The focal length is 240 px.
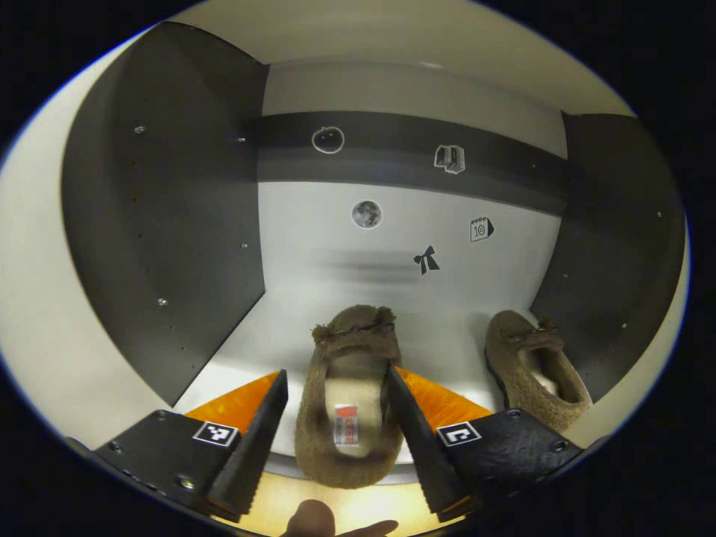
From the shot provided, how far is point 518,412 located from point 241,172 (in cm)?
35.5

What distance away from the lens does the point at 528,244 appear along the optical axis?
0.343 meters

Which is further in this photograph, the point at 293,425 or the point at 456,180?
the point at 456,180

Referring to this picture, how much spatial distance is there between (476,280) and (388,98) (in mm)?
360

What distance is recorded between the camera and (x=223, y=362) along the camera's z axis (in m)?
0.232

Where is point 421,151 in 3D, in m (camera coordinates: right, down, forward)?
(0.091, -0.187, 0.292)

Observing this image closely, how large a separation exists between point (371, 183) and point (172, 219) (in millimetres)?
253

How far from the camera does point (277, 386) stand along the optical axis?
0.394 feet

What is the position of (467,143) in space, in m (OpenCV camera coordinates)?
(0.165, -0.210, 0.282)

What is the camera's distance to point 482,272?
0.371 m

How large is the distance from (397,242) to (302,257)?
14.6 cm

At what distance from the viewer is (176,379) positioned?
0.154m

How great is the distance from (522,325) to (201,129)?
0.416m

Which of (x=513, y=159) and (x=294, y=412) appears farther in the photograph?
(x=513, y=159)

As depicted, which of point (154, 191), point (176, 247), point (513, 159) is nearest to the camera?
point (154, 191)

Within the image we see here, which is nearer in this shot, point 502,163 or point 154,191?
point 154,191

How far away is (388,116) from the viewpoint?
269mm

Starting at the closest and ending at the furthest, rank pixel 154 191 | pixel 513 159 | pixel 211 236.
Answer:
pixel 154 191 → pixel 211 236 → pixel 513 159

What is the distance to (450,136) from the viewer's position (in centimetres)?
27.9

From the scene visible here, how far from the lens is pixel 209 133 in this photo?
0.554ft

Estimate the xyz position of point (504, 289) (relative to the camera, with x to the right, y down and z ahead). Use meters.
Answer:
(0.273, 0.042, 0.383)

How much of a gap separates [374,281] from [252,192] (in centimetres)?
23.9

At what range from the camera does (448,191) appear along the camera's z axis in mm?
316
